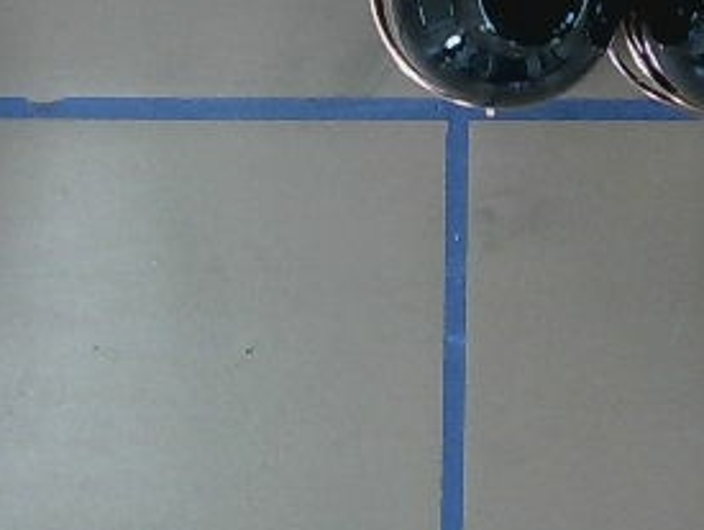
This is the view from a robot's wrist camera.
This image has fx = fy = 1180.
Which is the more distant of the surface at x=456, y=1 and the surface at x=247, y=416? surface at x=247, y=416
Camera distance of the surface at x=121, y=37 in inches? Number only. 20.6
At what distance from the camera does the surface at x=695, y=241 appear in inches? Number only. 20.3
